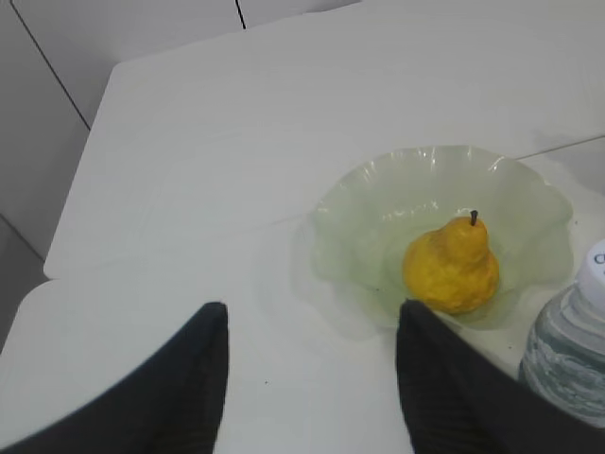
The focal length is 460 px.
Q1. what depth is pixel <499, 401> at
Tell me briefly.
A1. About 7.5 cm from the camera.

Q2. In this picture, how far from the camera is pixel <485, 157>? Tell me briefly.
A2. Looks like 45.6 cm.

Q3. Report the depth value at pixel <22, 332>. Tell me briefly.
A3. Maybe 48.0 cm.

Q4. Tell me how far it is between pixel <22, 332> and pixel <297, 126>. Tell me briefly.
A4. Looks like 41.2 cm.

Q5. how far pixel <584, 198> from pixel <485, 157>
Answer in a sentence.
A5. It's about 10.5 cm.

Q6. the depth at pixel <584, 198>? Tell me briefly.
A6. Estimated at 45.9 cm.

